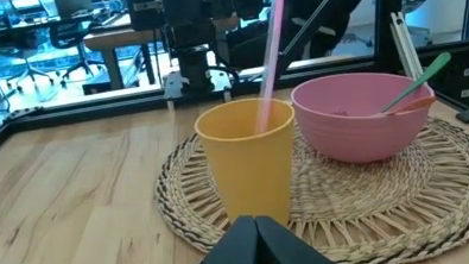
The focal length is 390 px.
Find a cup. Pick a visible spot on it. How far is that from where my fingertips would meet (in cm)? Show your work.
Where the fingertips would meet: pixel (256, 236), depth ≈ 11.0 cm
Cup: pixel (248, 159), depth ≈ 30.3 cm
Ahead = object depth - fingertip depth = 30.3 - 11.0 = 19.3 cm
Right of the fingertips ≈ 1.2 cm
Down from the fingertips ≈ -2.6 cm
Distance = sqrt(ahead^2 + right^2 + down^2) = sqrt(19.3^2 + 1.2^2 + (-2.6)^2) = 19.5 cm
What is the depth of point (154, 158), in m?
0.554
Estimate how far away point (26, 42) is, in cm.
435.9
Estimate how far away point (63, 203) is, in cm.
47.6
